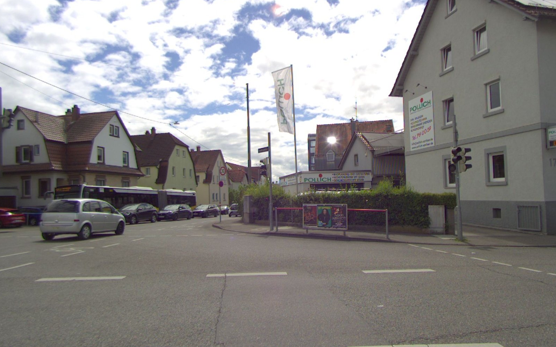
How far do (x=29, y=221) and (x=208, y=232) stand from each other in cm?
641

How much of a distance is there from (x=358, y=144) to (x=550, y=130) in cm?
1565

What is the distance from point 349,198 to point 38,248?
429 inches

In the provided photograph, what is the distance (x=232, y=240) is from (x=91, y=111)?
32.2 metres

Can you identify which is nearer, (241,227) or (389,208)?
(389,208)

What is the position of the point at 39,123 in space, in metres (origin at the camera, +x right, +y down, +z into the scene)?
(-21.89, -4.36, 32.22)

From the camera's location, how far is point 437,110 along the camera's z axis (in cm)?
1906

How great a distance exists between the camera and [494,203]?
1534 centimetres

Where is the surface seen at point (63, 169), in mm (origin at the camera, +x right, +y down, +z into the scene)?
(-19735, -336, 32143)

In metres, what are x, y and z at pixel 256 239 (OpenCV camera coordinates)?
(-0.74, 2.18, 11.78)

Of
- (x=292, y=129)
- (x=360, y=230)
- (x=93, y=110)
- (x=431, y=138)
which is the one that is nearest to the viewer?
(x=360, y=230)

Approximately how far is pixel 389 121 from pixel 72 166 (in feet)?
143

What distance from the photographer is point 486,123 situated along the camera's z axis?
1586cm

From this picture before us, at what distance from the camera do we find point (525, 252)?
8.78 metres

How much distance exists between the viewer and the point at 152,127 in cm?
5065

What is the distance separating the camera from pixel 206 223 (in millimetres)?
20919

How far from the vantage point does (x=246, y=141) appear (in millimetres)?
29367

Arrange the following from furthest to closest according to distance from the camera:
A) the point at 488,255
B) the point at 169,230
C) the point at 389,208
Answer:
the point at 169,230 → the point at 389,208 → the point at 488,255

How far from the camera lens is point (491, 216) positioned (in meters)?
15.5

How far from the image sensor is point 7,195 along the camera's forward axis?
31.4m

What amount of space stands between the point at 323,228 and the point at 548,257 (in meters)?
7.46

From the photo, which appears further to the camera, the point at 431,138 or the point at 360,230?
the point at 431,138

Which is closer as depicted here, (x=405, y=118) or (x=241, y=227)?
(x=241, y=227)
